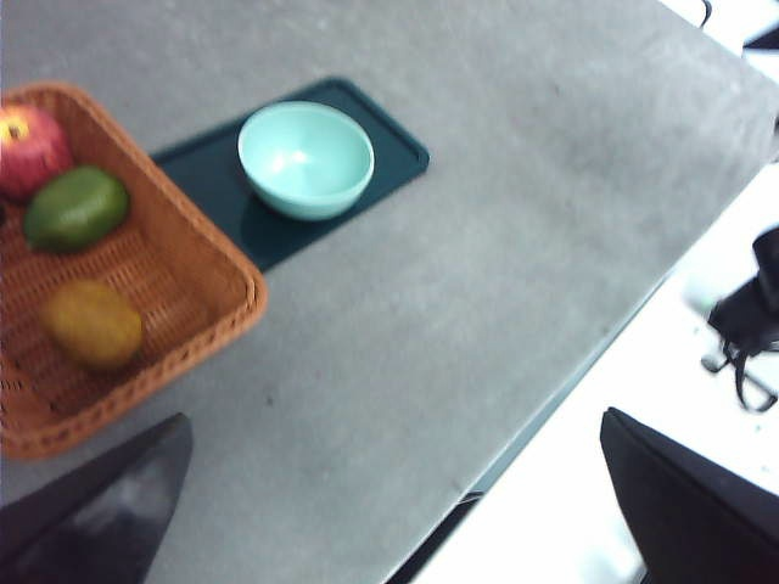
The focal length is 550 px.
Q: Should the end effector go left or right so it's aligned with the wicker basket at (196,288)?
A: Left
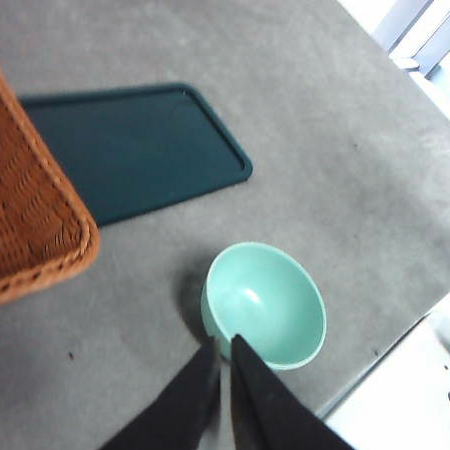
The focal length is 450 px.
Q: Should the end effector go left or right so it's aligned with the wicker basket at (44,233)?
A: Left
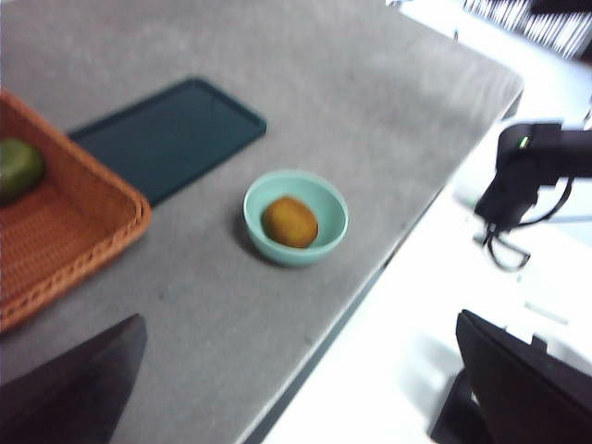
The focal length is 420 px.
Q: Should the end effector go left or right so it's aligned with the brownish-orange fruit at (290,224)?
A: Left
